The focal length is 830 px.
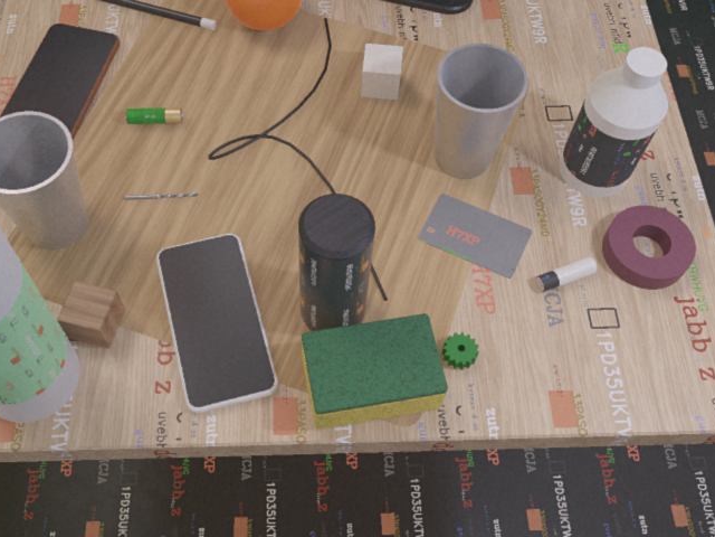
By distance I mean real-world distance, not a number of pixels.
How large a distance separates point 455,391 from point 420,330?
60 millimetres

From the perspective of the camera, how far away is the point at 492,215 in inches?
28.90

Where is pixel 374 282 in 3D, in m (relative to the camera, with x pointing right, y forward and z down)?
(0.014, 0.697, 0.012)

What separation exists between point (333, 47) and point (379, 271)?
25.5cm

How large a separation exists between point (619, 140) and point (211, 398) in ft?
1.256

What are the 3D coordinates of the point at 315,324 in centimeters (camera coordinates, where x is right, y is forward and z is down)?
(-3.3, 65.3, 4.4)

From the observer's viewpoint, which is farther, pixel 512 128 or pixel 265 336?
pixel 512 128

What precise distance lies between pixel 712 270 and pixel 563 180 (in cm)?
14.5

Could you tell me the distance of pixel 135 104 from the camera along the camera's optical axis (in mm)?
778

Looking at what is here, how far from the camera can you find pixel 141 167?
2.437 ft

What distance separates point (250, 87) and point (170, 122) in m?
0.086

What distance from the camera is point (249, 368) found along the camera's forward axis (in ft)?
2.115

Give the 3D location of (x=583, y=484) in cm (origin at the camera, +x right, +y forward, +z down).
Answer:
(35.4, 132.6, 33.9)

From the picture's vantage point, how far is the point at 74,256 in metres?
0.695

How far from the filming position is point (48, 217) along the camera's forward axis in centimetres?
64.7

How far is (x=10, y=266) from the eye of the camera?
494mm

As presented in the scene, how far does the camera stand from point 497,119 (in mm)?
668

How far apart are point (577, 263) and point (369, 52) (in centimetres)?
27.1

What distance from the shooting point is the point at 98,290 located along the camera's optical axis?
64.1 cm

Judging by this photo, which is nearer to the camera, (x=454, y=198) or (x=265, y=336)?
(x=265, y=336)
